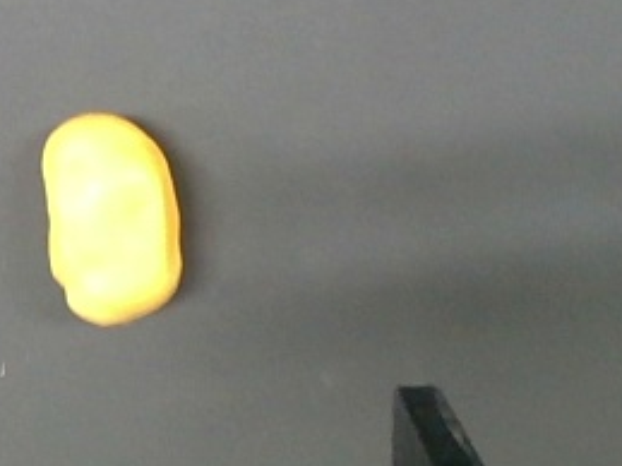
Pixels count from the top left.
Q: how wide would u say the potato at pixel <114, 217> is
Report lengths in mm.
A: Approximately 59 mm.
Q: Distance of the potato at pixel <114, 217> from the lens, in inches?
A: That's 15.9 in.
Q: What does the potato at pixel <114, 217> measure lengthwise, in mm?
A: Somewhere around 94 mm.
